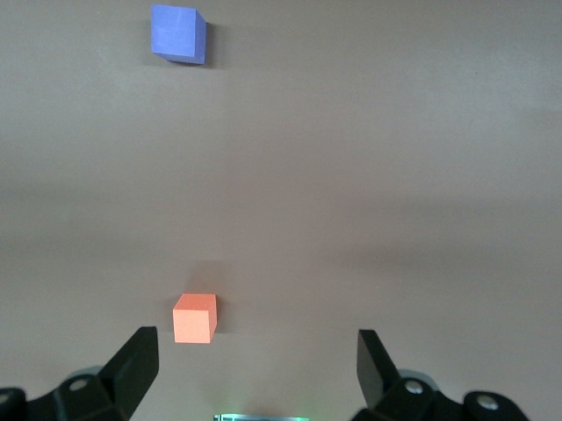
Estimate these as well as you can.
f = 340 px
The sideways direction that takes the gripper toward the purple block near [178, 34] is left.
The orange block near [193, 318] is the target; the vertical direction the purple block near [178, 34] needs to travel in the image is down.
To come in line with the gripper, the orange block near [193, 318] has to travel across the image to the right.
